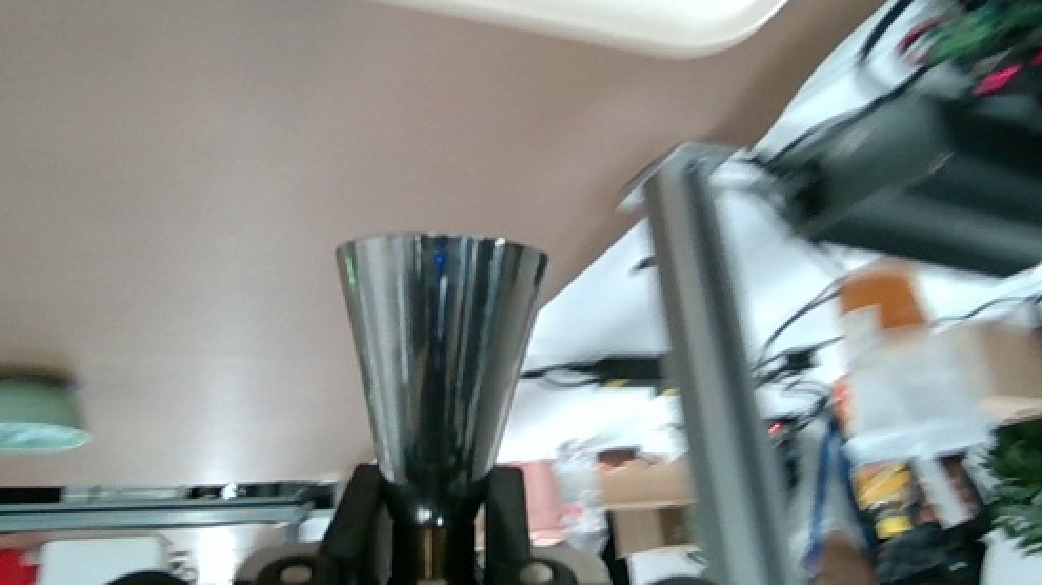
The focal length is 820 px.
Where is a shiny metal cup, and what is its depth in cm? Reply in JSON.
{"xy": [441, 301], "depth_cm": 13.8}
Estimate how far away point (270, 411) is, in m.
1.049
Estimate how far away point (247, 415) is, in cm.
106.2
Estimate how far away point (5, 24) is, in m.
0.367
